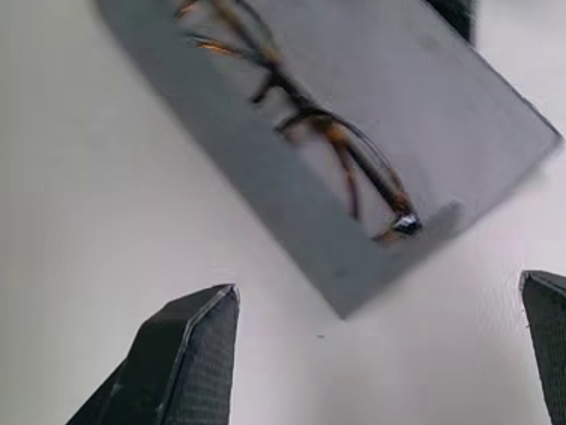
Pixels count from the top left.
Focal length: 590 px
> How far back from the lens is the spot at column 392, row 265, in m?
0.200 metres
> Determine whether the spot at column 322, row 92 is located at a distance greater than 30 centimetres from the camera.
no
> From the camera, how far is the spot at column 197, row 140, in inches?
9.0 inches
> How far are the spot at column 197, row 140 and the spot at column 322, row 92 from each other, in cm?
5.7 centimetres
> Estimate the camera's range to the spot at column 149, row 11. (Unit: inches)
8.8 inches
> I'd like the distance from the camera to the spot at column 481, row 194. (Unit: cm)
23.5 centimetres
